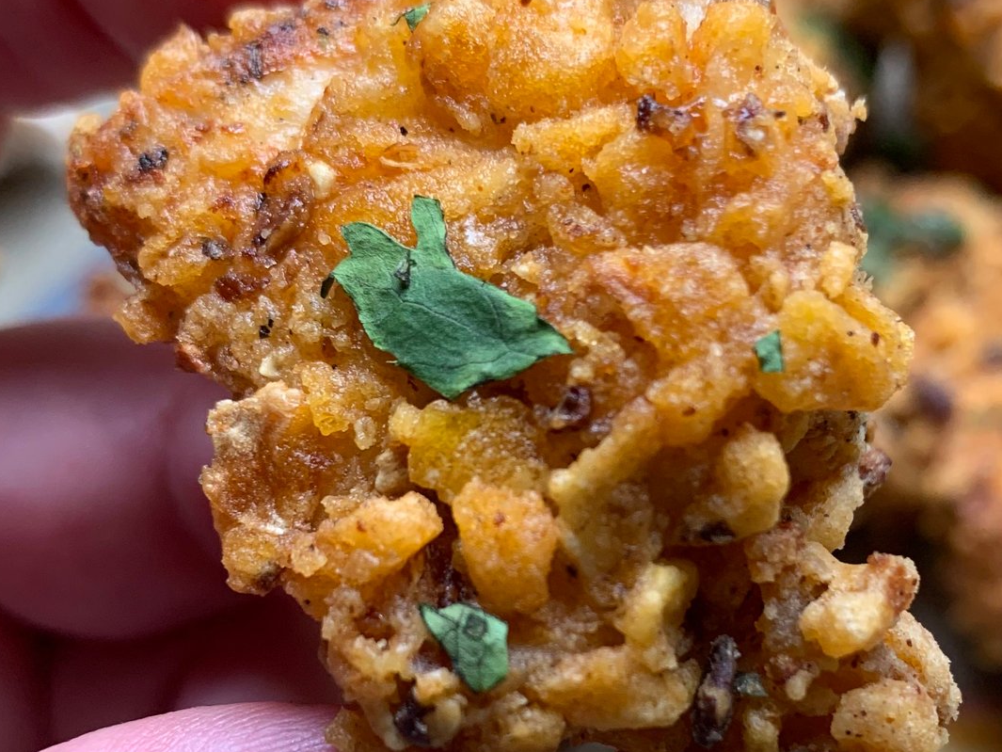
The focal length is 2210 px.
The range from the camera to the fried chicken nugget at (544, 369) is 0.109 meters.
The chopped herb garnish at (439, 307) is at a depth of 0.109 meters.
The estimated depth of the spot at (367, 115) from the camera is 0.115 meters.
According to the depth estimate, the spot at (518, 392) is 0.110 meters from the camera.
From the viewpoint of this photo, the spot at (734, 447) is 0.107 meters away.
